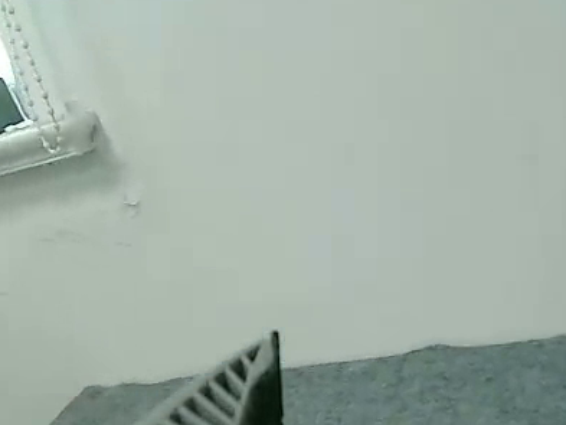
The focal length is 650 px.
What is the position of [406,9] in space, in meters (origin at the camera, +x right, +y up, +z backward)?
(0.090, 0.148, -0.473)

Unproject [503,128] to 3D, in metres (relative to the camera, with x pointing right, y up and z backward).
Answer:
(0.167, 0.064, -0.482)

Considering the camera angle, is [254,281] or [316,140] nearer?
[316,140]

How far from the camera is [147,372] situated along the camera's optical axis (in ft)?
2.177

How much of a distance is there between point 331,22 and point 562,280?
0.901 feet

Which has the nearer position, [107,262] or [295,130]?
[295,130]

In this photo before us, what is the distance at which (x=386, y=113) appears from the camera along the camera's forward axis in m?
0.504

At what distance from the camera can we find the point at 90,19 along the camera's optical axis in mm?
546

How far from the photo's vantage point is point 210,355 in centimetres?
63.5

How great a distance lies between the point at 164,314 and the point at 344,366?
0.182 metres

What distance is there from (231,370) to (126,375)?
59.8 cm

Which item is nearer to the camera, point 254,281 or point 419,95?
point 419,95

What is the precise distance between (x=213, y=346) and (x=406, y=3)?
0.359 metres

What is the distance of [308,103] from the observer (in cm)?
52.0

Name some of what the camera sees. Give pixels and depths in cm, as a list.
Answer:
- pale wall [439,107]: 49.1 cm

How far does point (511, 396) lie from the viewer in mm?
465

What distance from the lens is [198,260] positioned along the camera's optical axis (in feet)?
1.975

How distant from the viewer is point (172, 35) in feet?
1.747
